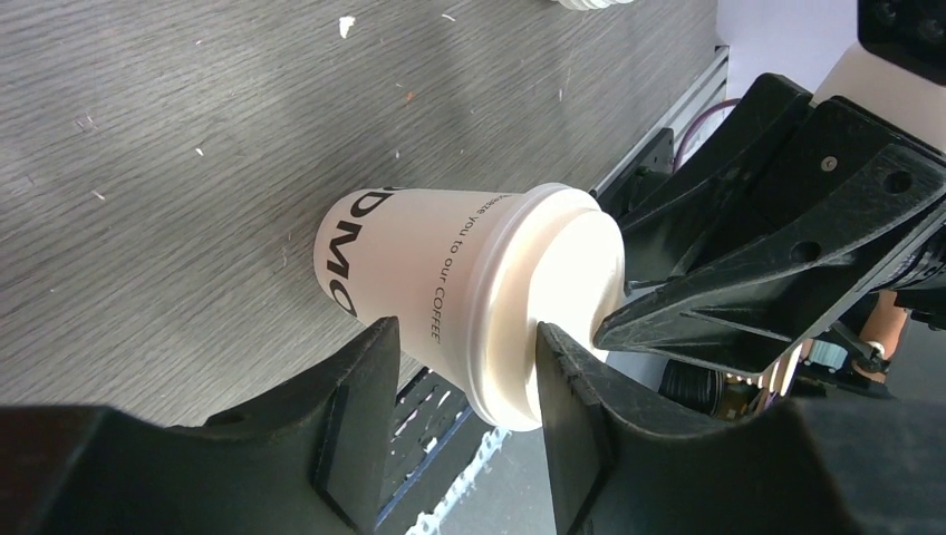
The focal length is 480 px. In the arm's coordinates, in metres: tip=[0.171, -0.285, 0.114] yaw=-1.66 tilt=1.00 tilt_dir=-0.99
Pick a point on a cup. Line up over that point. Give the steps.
Cup: pixel (474, 262)
Where the gripper would land: (465, 328)
Offset right in the image ≈ 0.004 m
Offset up in the image ≈ 0.019 m
Image right, in the arm's axes = (cos(yaw), sin(yaw)) = (cos(-1.66), sin(-1.66)) = (-0.089, -0.996)
Image up, in the arm's axes = (-sin(yaw), cos(yaw)) = (0.996, -0.089)
Move = offset right · image right + offset up · image up = 0.004 · (-0.089, -0.996) + 0.019 · (0.996, -0.089) = (0.019, -0.006) m
Goal = tip + move = (0.171, -0.285) + (0.019, -0.006) = (0.190, -0.291) m
Distance to move = √(0.019² + (-0.006)²) = 0.01992 m
Already lined up (within 0.02 m)? 0.01992 < 0.02, so yes
